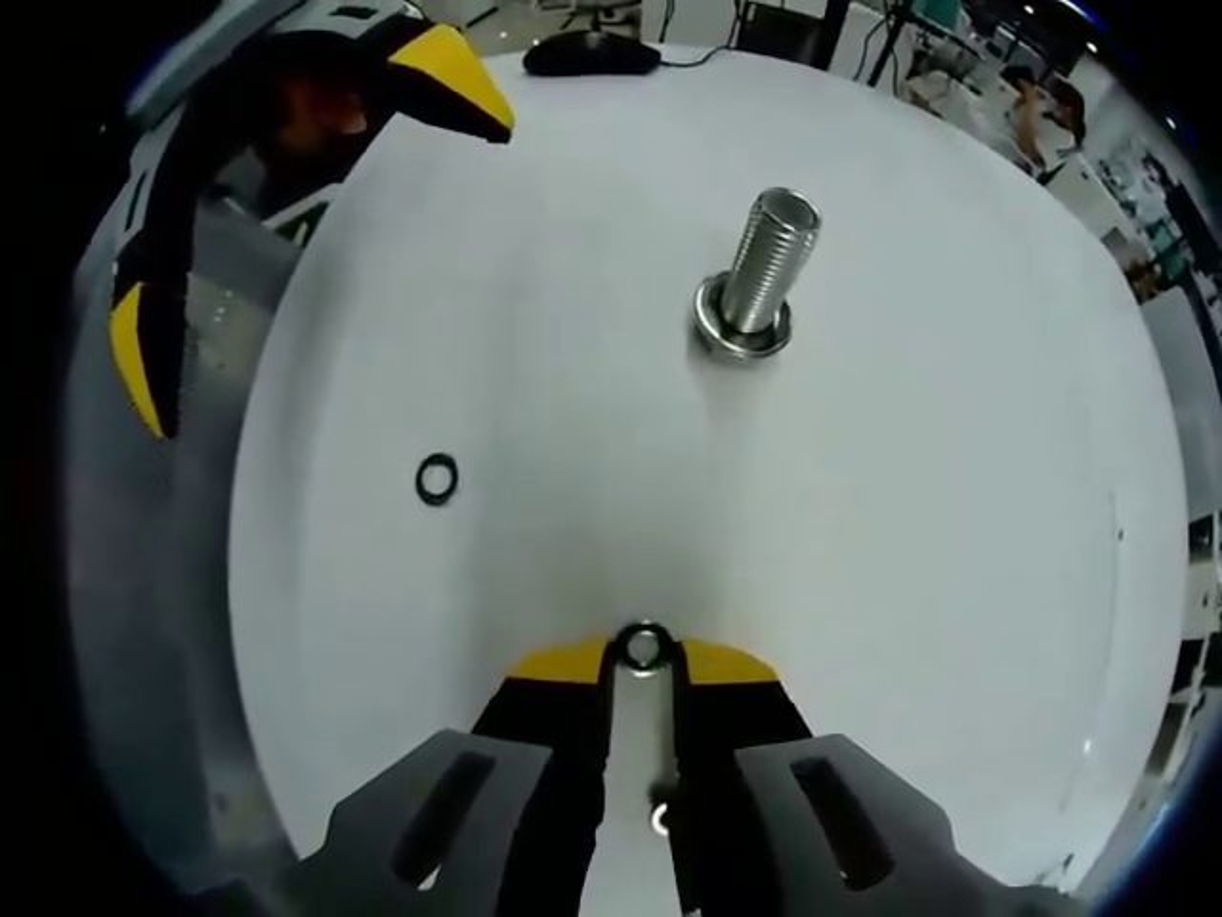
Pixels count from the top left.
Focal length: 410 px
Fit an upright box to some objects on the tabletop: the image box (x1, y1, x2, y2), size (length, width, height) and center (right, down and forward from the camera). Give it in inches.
1. silver metal bolt: [695, 187, 821, 357], [1.3, 1.0, 2.6], [1.7, -2.0, 4.4] in

